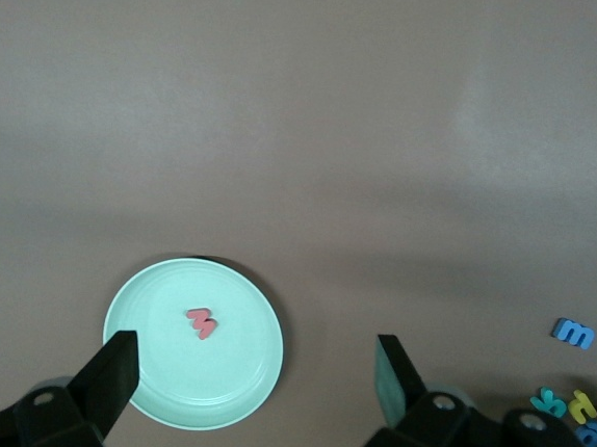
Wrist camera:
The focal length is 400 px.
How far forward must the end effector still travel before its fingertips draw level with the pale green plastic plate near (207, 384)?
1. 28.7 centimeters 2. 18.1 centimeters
1.
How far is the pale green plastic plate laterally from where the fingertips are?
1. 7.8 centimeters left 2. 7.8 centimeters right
1.
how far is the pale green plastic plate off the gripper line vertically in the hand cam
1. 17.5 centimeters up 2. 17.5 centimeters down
2.
